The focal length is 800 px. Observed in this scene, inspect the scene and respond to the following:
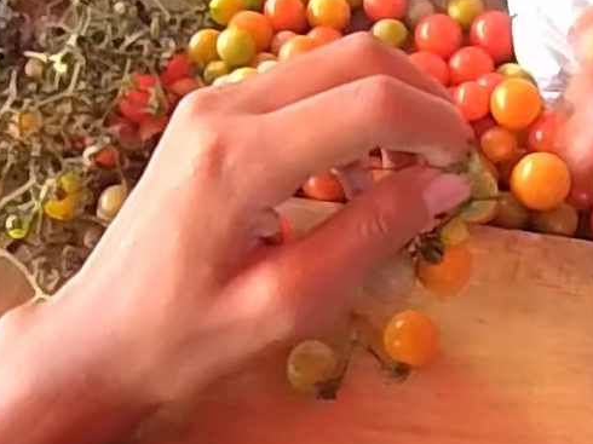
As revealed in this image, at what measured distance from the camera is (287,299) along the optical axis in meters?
0.21

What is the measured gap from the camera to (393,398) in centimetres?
27.5

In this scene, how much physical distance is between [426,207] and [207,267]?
0.06m

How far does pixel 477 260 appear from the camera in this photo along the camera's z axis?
29.4cm

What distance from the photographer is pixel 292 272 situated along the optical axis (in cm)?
20.6

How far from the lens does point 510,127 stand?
302 millimetres

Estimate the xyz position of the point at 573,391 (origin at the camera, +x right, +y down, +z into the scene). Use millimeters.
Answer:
(95, 58, 275)

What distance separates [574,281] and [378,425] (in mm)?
89

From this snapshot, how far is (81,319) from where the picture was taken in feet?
0.74

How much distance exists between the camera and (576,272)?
0.29 metres

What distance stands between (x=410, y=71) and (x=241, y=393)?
0.12 metres

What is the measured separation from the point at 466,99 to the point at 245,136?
0.14 metres

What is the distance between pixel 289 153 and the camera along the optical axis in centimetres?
19.6

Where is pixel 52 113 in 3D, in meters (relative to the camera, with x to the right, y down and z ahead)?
(-0.090, -0.041, 0.302)

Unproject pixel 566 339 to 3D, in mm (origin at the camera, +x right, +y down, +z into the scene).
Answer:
(96, 41, 282)

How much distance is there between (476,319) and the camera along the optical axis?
11.25 inches

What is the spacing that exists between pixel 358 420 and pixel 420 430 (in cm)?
2.1

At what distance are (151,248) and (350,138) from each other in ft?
0.20
